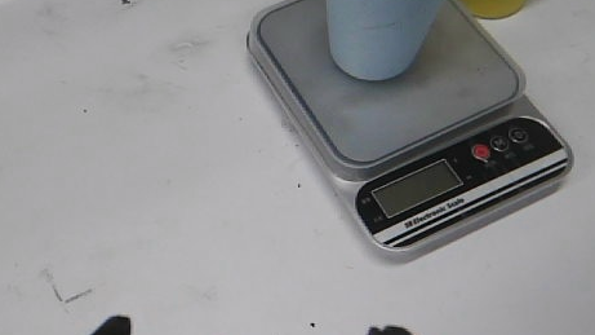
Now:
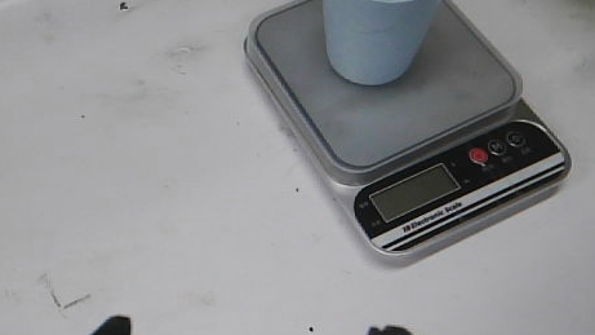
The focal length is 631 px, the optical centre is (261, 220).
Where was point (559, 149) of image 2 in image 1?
[562, 145]
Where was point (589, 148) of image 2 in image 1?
[591, 144]
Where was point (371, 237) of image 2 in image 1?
[372, 233]
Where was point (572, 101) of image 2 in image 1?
[575, 98]
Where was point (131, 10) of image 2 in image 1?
[133, 5]
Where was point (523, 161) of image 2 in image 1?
[525, 157]
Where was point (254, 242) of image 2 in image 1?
[256, 237]
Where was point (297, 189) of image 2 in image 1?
[299, 185]
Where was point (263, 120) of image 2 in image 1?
[266, 116]
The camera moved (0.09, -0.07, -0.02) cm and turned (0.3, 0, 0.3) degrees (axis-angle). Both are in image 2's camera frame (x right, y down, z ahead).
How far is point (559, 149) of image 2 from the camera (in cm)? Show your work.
Match in image 1: (562, 145)
Lens distortion: small
Without the rotation = (562, 145) rotated by (-0.3, 0, -0.3) degrees = (561, 147)
Disparity in x = 561 - 559 = 2 px, too small to triangulate
Estimated depth ≈ 40.7 cm
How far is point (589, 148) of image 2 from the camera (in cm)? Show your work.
Match in image 1: (591, 144)
Lens distortion: small
Without the rotation = (591, 144) rotated by (-0.3, 0, -0.3) degrees = (590, 146)
Disparity in y = 146 - 148 = -2 px, too small to triangulate
Estimated depth ≈ 43.1 cm
